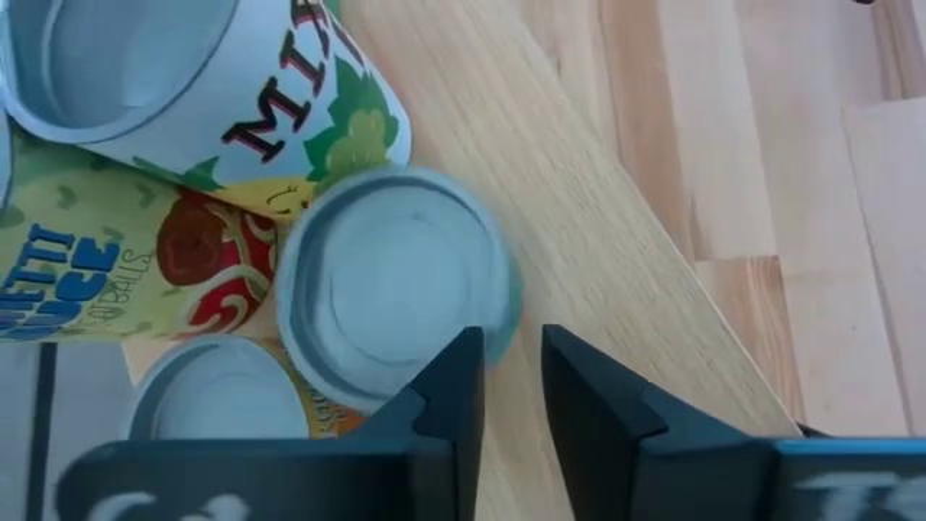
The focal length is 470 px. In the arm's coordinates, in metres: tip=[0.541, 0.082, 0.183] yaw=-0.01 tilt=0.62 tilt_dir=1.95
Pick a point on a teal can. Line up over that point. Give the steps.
Teal can: pixel (394, 295)
Spot straight below the gripper: (530, 352)
Gap right in the image ≈ -0.032 m
Gap up in the image ≈ 0.014 m
Image right, in the arm's axes = (cos(yaw), sin(yaw)) = (cos(-0.01), sin(-0.01)) = (1.000, -0.010)
Image up, in the arm's axes = (-sin(yaw), cos(yaw)) = (0.010, 1.000)
Move = gap right × image right + gap up × image up = -0.032 × (1.000, -0.010) + 0.014 × (0.010, 1.000) = (-0.032, 0.014) m
New position = tip + move = (0.541, 0.082) + (-0.032, 0.014) = (0.509, 0.096) m
Length of the move = √((-0.032)² + 0.014²) = 0.035 m
Lined up to begin with (within 0.02 m)? 0.035 ≥ 0.02, so no
